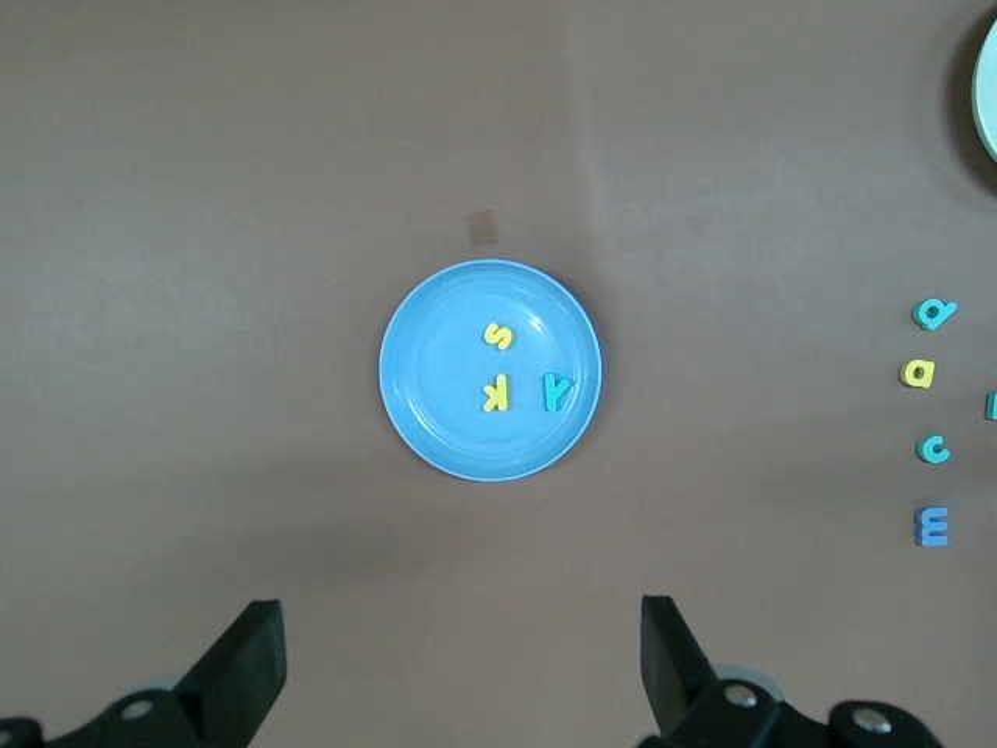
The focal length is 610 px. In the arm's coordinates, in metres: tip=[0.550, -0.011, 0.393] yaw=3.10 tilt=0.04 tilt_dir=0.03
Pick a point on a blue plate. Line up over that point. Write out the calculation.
Blue plate: at (483, 320)
Spot straight below the gripper: (511, 409)
Gap right in the picture ≈ -0.023 m
Gap up in the picture ≈ 0.082 m
Picture right, in the arm's axes = (cos(yaw), sin(yaw)) = (cos(3.10), sin(3.10)) = (-0.999, 0.042)
Picture up, in the arm's axes = (-sin(yaw), cos(yaw)) = (-0.042, -0.999)
Move = gap right × picture right + gap up × picture up = -0.023 × (-0.999, 0.042) + 0.082 × (-0.042, -0.999) = (0.020, -0.083) m
Target = tip + move = (0.550, -0.011) + (0.020, -0.083) = (0.570, -0.094) m
Distance to move = √(0.020² + (-0.083)²) = 0.085 m
Lined up already (within 0.02 m)? 0.085 ≥ 0.02, so no
